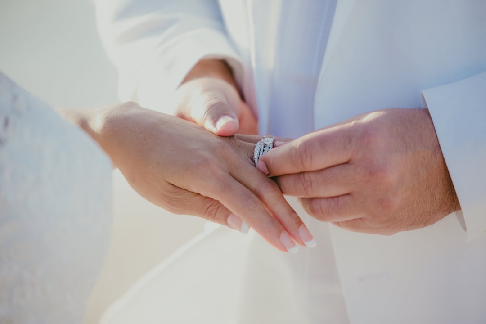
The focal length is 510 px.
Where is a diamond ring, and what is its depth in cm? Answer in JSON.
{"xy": [263, 147], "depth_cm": 35.2}
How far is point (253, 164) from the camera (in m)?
0.351
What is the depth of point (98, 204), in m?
0.207
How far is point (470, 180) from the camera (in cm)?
31.0
